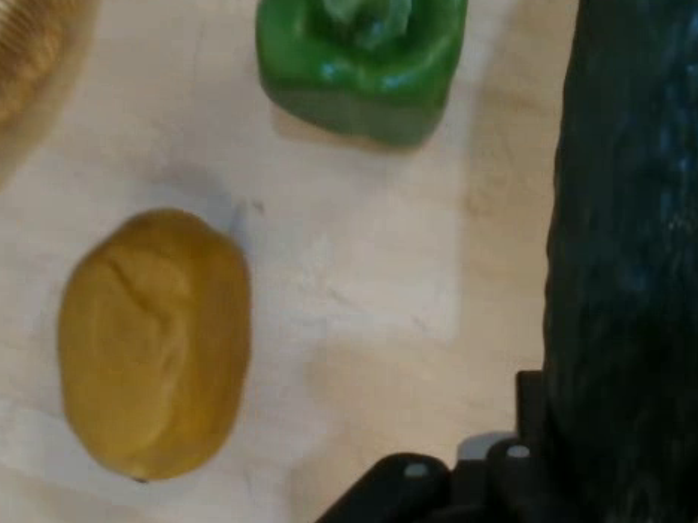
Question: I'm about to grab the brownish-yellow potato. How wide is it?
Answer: 65 millimeters or so.

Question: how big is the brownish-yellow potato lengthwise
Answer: It's about 92 millimeters long.

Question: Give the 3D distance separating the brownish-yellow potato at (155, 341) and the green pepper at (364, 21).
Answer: roughly 121 millimeters

